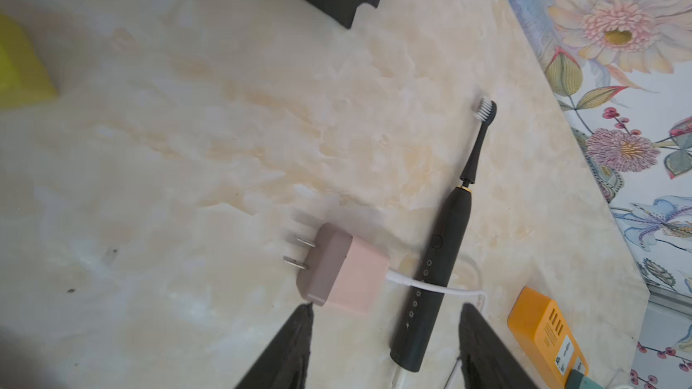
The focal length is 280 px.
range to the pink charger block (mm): 165
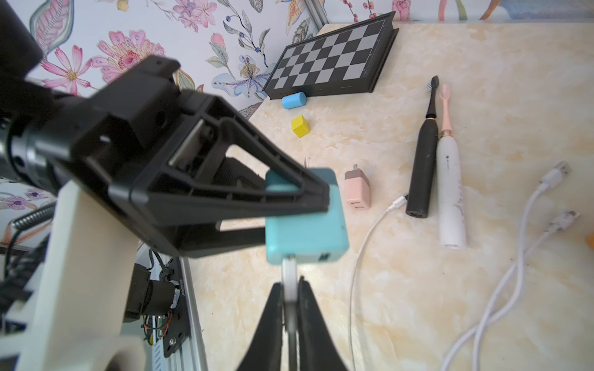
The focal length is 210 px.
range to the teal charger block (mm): 97
